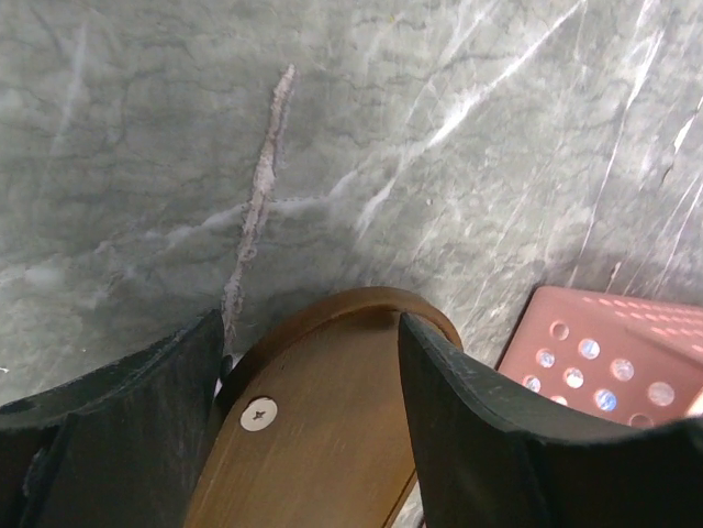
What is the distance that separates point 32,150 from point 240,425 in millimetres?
90

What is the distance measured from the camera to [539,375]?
0.226m

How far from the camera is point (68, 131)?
0.355ft

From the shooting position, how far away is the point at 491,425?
0.066 m

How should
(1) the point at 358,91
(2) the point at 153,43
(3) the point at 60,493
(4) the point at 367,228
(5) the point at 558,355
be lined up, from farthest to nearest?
(5) the point at 558,355, (4) the point at 367,228, (1) the point at 358,91, (2) the point at 153,43, (3) the point at 60,493

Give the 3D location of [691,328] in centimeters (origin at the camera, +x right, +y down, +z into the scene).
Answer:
(16.2, 3.1, 23.3)

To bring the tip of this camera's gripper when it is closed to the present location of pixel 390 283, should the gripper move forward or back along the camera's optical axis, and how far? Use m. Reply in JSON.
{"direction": "forward", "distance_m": 0.036}

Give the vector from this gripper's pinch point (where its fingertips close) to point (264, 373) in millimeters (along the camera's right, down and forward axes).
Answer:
(-11, 13, -15)

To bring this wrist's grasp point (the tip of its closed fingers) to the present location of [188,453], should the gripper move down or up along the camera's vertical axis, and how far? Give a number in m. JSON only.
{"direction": "down", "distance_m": 0.028}

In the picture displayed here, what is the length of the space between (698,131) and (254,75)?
246mm

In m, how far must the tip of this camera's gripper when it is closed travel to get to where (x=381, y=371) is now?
0.033

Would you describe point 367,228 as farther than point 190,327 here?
Yes

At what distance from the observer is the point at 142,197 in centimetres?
12.3

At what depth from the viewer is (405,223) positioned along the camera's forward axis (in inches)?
6.93

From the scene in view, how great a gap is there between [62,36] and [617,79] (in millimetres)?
207

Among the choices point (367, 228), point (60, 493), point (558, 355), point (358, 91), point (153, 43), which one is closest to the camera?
point (60, 493)

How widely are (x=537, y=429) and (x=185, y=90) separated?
0.109 m

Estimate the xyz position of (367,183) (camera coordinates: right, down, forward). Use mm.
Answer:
(5, -27, 160)

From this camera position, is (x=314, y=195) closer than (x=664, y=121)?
Yes

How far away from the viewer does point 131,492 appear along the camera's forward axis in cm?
8.0

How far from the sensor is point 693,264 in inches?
12.83

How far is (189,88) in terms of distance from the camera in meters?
0.119

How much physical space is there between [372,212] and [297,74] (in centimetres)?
5.4

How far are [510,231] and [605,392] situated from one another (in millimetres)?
76

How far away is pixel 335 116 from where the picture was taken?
143mm

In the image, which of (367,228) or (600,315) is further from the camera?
(600,315)

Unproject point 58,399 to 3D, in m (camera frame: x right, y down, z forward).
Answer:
(-0.049, 0.023, 0.076)
